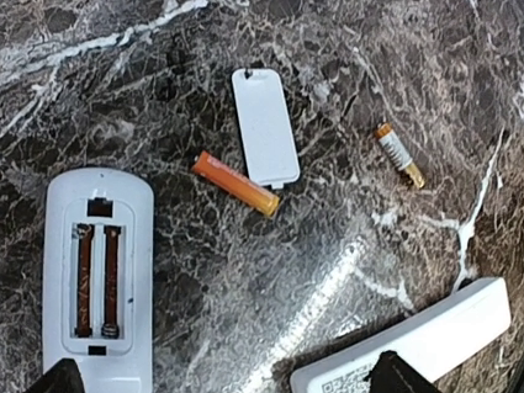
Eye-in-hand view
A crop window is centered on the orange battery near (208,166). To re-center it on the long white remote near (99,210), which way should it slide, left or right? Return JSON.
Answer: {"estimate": "left"}
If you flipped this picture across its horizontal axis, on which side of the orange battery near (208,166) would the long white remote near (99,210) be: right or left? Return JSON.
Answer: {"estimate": "left"}
